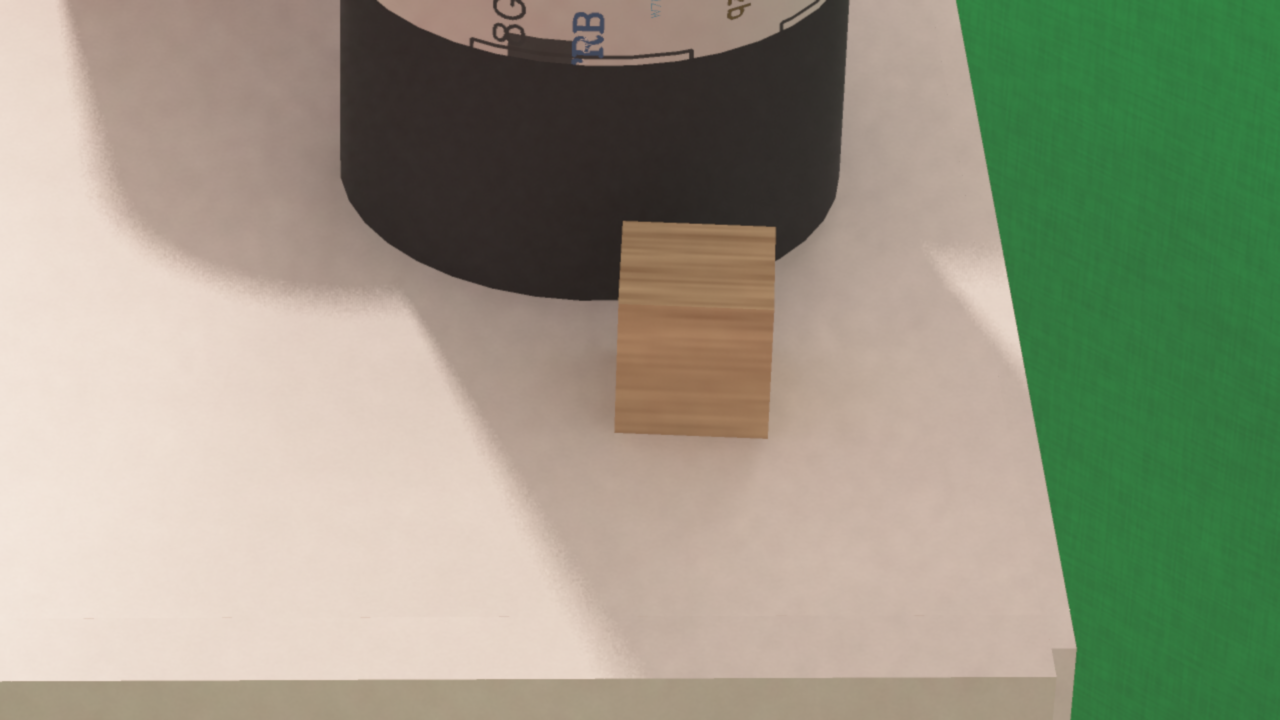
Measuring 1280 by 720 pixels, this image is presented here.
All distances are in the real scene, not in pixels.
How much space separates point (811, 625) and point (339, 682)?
6.5cm

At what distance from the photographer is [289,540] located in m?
0.768

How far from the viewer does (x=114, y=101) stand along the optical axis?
0.864 metres

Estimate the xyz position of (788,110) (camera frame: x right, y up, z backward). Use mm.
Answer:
(22, 36, -818)

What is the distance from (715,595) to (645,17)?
0.289 ft

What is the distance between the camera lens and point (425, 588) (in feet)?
2.493

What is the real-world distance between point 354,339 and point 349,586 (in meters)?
0.061

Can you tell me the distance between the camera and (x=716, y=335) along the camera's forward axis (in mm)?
783

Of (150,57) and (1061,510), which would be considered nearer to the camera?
(150,57)

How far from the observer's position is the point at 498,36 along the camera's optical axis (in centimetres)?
79.9

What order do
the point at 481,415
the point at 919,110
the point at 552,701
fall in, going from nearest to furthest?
the point at 552,701 < the point at 481,415 < the point at 919,110

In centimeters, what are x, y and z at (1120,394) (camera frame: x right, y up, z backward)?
(12.7, -0.9, -147.7)

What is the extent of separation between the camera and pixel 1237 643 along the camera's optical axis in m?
1.483

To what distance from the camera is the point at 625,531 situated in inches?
30.41

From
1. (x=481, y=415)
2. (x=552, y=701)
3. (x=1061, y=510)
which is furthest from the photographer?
(x=1061, y=510)

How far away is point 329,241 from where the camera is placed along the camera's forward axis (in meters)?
0.833

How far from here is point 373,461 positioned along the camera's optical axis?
0.785 m

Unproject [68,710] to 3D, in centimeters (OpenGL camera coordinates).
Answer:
(-7.6, -4.6, -74.2)

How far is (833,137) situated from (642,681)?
0.123 m

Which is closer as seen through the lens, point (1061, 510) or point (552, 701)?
point (552, 701)

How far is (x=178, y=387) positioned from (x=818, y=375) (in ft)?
0.301

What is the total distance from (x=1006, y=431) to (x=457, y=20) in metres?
0.098
